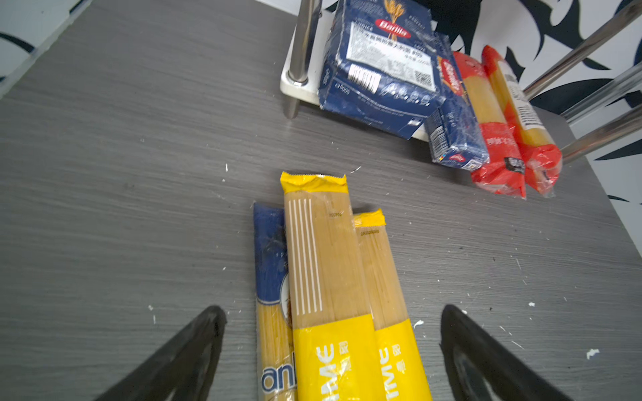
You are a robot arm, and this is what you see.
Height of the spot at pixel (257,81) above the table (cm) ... 0.0
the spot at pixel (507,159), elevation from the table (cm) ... 10.6
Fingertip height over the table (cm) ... 17.6
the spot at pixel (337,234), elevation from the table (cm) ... 4.2
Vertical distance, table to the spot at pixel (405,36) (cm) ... 13.5
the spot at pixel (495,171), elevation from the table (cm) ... 9.3
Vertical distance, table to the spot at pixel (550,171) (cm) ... 10.1
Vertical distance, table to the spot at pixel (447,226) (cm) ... 0.0
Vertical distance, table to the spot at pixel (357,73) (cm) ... 12.9
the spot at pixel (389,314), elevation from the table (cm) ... 2.9
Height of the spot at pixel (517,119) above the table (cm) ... 10.3
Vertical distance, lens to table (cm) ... 27.8
